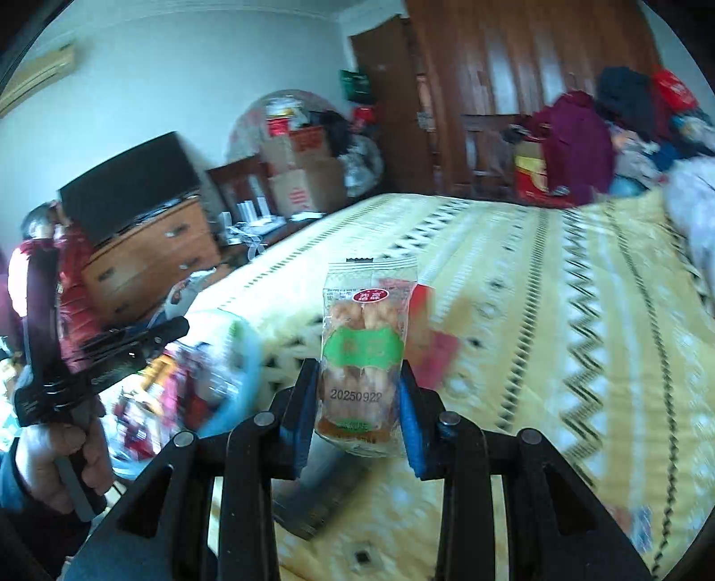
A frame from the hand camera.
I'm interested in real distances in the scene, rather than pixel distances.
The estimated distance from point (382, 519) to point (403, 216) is 100 cm.
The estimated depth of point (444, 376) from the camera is 41 cm.
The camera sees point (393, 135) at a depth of 230 cm.
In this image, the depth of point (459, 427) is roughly 7 cm.
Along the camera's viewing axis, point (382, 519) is 25 cm out.
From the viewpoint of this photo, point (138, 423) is 26 cm away.
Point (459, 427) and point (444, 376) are 37 cm apart.
